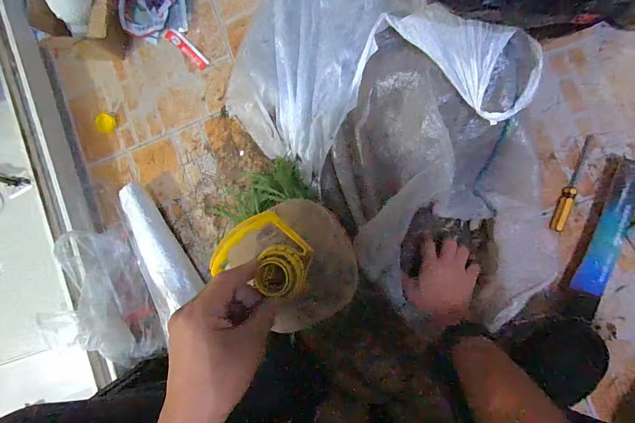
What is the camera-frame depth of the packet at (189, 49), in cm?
70.0
